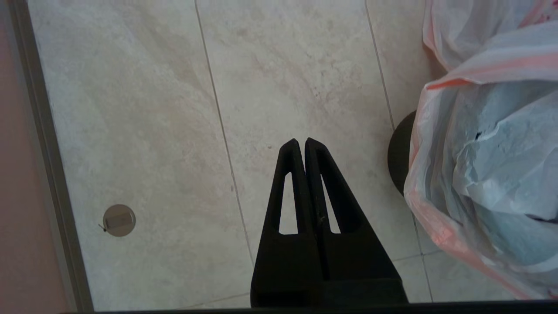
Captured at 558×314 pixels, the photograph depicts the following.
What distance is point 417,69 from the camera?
531mm

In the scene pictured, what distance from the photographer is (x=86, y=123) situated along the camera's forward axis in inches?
19.89

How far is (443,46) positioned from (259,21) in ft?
1.098

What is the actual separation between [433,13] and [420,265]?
47.0cm

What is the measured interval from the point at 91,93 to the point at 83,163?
0.127m

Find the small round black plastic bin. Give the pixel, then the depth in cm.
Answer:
(397, 158), 50.0 cm

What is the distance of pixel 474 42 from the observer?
19.14 inches

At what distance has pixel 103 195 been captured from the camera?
50.9 centimetres

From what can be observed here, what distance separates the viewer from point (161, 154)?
51.1 centimetres

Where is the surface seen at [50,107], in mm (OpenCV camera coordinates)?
(-408, -94, 500)

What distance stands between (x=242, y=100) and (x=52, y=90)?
13.37 inches

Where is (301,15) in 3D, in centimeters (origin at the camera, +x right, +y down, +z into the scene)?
(4.1, -26.8, 52.2)

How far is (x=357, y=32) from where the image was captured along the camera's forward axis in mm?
526

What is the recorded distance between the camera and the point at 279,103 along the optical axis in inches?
20.33

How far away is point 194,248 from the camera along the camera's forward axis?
51.5 cm
